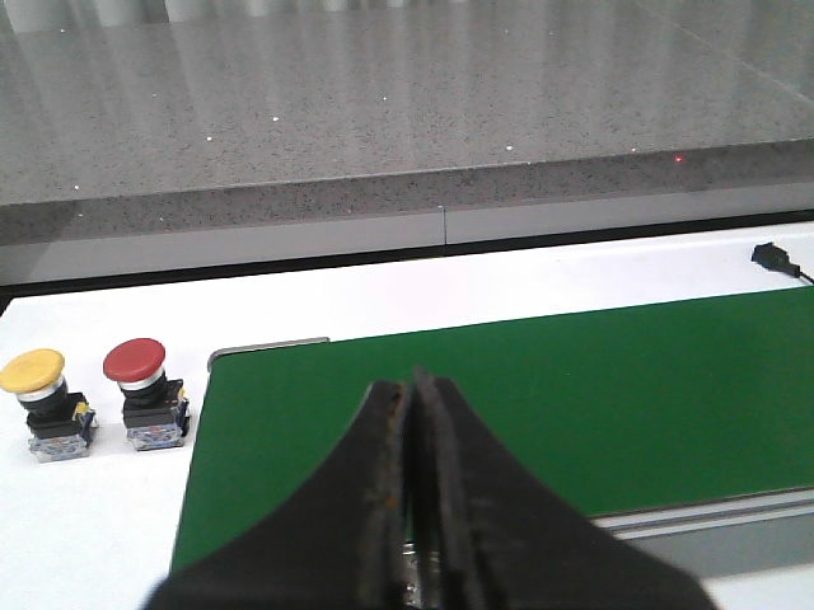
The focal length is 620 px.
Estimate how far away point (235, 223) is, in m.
0.574
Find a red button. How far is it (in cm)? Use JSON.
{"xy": [136, 359], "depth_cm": 40.6}
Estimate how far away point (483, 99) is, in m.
0.687
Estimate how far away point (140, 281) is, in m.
0.606
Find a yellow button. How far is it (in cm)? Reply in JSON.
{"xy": [32, 371], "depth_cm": 40.0}
